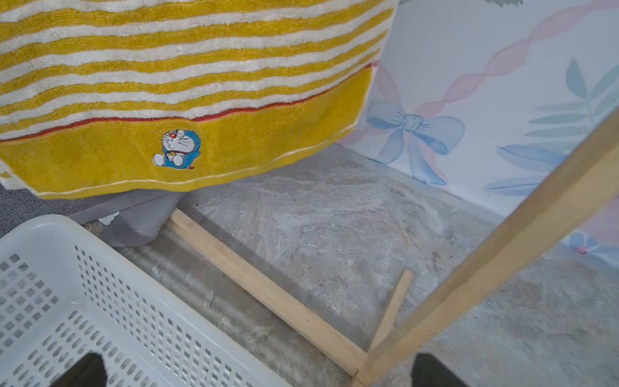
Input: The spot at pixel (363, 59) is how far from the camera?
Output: 10.4in
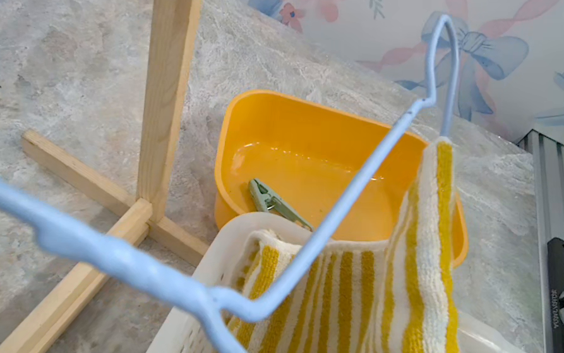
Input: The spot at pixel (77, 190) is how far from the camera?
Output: 15.0in
